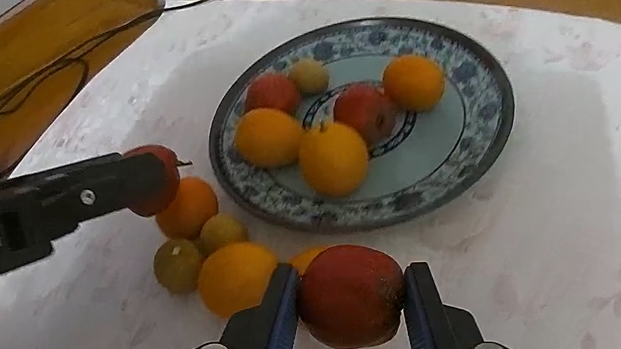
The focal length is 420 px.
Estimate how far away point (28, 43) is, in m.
0.425
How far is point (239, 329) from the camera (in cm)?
8.8
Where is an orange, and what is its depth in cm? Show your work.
Position in the image: (415, 81)
Opposite edges: (390, 62), (438, 102)
Apparent size = sqrt((438 - 390)^2 + (102 - 62)^2) = 62 px
Actual size ≈ 3.4 cm
Distance = focal length * actual size / apparent size = 420 * 3.4 / 62 = 23.0 cm
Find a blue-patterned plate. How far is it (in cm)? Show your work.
Position in the image: (441, 151)
Opposite edges: (210, 157), (512, 92)
Apparent size = sqrt((512 - 210)^2 + (157 - 92)^2) = 309 px
Actual size ≈ 17.2 cm
Distance = focal length * actual size / apparent size = 420 * 17.2 / 309 = 23.4 cm
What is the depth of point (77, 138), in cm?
30.4
